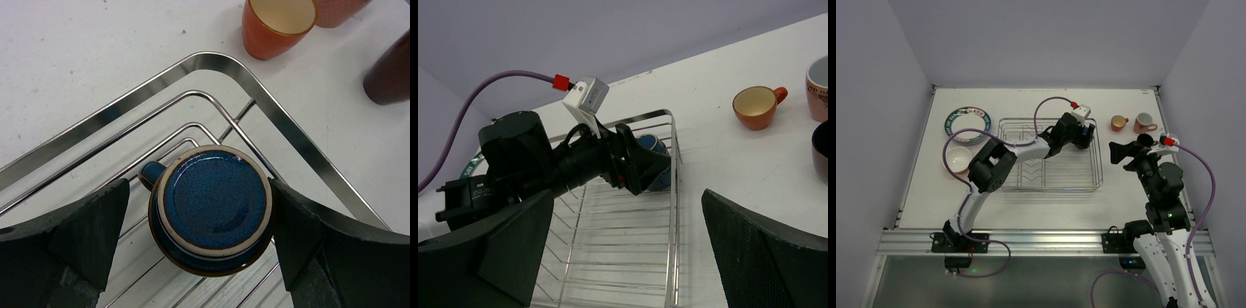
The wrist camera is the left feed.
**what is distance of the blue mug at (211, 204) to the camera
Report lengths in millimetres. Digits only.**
105

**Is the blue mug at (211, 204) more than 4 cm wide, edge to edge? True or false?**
true

